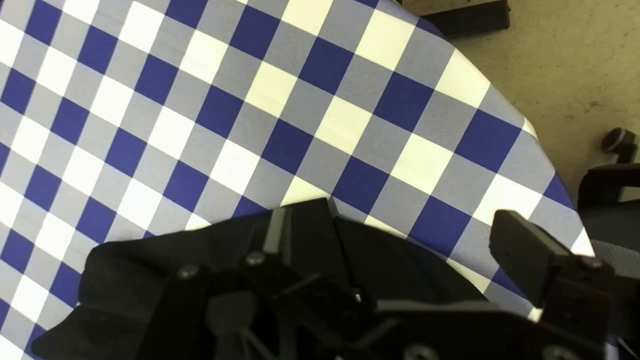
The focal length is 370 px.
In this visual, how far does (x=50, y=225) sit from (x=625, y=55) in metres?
1.273

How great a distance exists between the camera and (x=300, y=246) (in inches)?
14.17

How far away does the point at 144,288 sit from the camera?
1.207ft

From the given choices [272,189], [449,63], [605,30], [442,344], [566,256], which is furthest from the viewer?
[605,30]

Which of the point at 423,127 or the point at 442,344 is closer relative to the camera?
the point at 442,344

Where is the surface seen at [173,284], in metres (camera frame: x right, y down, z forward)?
(-0.041, 0.029, 0.104)

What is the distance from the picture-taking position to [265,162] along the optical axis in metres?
0.373

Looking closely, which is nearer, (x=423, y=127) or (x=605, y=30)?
(x=423, y=127)

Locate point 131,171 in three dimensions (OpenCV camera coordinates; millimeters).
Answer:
(-209, -10, 408)

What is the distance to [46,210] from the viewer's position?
43.5 centimetres

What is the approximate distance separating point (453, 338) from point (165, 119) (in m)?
0.381

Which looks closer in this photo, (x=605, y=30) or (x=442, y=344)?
(x=442, y=344)

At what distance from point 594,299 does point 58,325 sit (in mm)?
491

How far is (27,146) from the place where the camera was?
1.426ft

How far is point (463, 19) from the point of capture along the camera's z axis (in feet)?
3.191

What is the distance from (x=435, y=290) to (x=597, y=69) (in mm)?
971

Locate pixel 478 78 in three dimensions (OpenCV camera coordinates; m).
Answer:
(0.141, -0.090, 0.325)

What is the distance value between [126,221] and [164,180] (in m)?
0.067

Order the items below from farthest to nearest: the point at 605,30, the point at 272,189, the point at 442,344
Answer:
1. the point at 605,30
2. the point at 272,189
3. the point at 442,344

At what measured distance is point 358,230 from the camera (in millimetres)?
347

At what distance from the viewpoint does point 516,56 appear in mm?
1005

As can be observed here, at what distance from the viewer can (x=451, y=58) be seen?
1.080ft

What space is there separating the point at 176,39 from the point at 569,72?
1.019m
